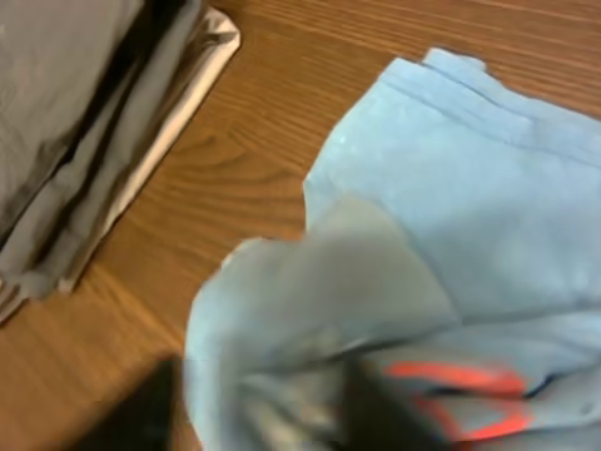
Work out how far point <542, 420> is from the camera's viewpoint. -> 7.4 in
Point <135, 40> to point <500, 381>, how far? -> 10.3 in
Can you estimate how far point <56, 44> is from point <552, 41>? -> 11.0 in
How far off is point <8, 147> from point <492, 68>? -> 11.2 in
Estimate how far from the lens point <492, 68> is. -> 9.0 in
